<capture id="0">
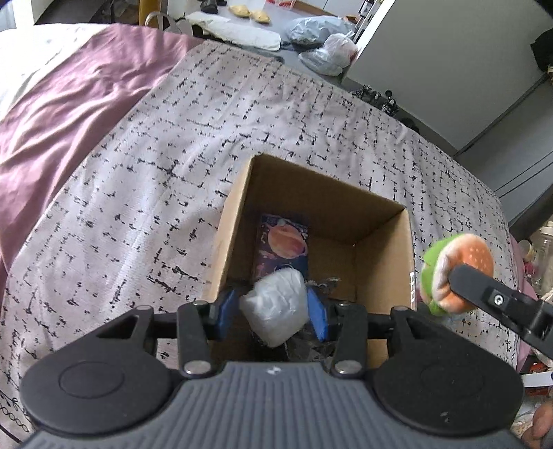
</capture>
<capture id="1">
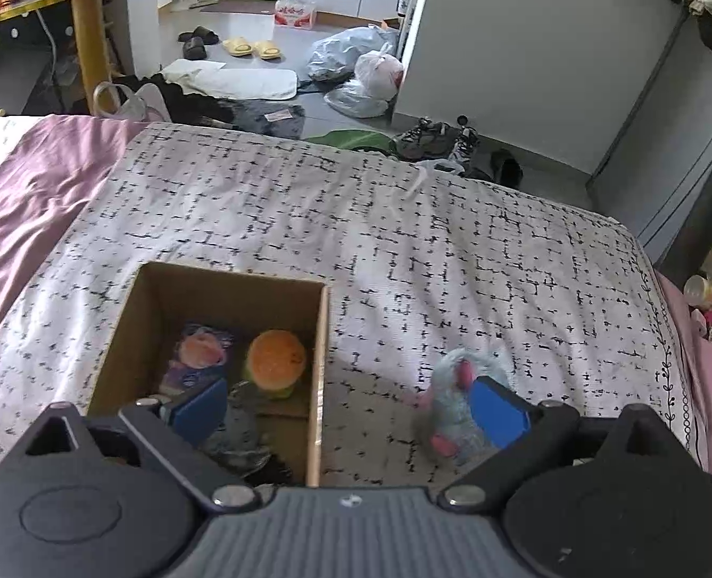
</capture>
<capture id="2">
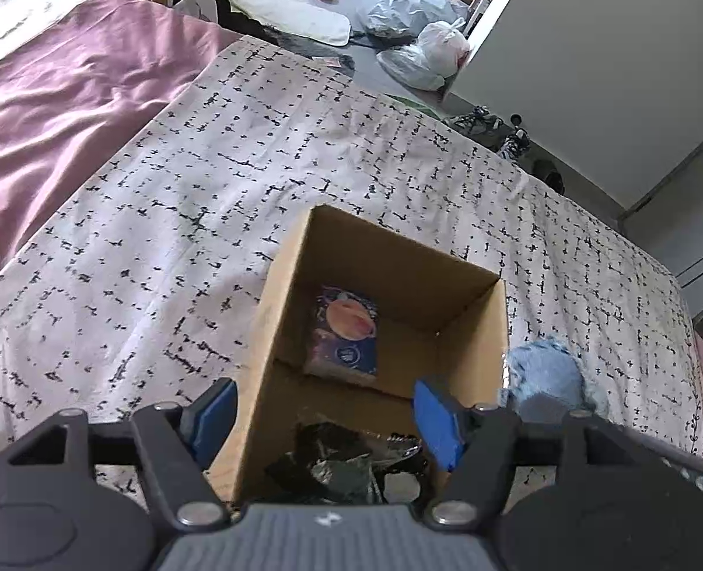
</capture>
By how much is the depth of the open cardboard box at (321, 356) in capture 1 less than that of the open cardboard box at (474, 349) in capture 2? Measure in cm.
5.7 centimetres
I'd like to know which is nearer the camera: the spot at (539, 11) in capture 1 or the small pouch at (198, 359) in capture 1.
the small pouch at (198, 359) in capture 1
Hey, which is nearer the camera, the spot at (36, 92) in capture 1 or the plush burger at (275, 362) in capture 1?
the plush burger at (275, 362) in capture 1
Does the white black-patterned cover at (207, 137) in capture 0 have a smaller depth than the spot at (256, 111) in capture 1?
yes
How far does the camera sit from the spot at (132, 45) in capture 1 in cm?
120.6 centimetres
